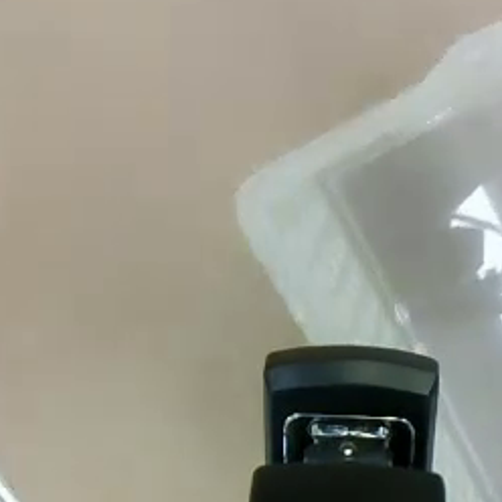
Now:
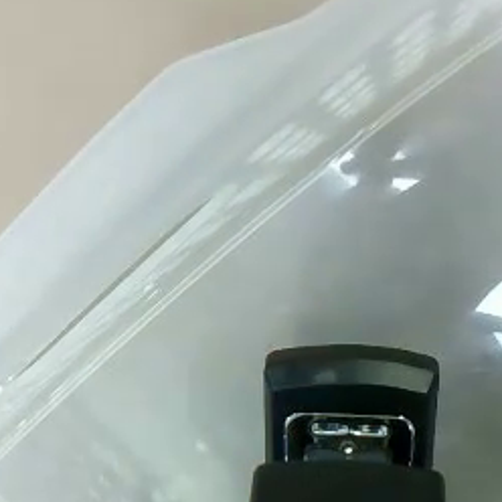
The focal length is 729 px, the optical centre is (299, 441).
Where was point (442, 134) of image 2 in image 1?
out of view
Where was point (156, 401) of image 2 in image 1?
[489, 156]
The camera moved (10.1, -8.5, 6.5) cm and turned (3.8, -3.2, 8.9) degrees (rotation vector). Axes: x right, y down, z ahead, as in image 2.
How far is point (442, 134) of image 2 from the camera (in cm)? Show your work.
In image 1: out of view, so can't triangulate
Estimated depth ≈ 14.3 cm
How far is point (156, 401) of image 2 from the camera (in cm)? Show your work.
In image 1: (489, 156)
Lens distortion: too large to triangulate
Estimated depth ≈ 17.6 cm
